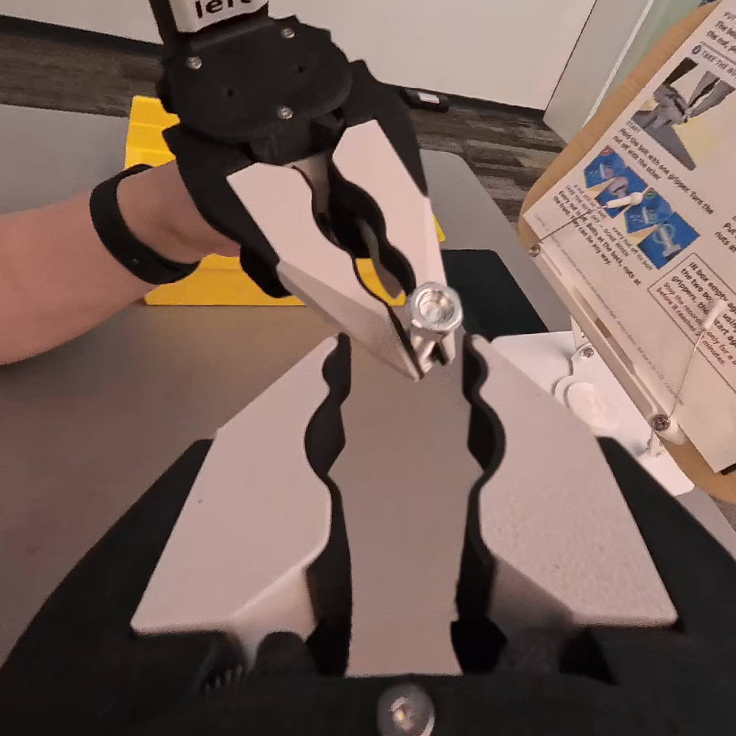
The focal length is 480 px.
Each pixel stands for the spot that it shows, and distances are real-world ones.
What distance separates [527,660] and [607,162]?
448 millimetres

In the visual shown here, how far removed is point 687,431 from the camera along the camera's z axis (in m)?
0.31

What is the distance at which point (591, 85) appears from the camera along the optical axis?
2.96 m

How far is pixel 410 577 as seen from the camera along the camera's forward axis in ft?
1.18

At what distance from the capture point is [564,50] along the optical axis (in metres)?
3.05

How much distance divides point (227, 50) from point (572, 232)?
1.037 ft

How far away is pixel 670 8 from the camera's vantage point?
273.0 centimetres

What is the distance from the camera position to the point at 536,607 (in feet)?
0.21

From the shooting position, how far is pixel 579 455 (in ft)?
0.28

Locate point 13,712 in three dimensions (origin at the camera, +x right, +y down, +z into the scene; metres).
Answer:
(-0.039, 0.039, 0.057)

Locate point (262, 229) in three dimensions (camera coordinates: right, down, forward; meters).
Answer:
(-0.037, -0.050, 0.180)

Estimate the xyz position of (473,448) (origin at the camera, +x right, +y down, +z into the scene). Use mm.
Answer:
(25, 18, 107)

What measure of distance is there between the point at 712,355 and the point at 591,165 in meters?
0.20

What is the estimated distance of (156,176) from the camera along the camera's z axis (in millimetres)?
279

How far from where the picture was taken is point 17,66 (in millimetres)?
2156

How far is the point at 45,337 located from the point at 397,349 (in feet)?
0.95

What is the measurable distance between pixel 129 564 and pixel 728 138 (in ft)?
1.41
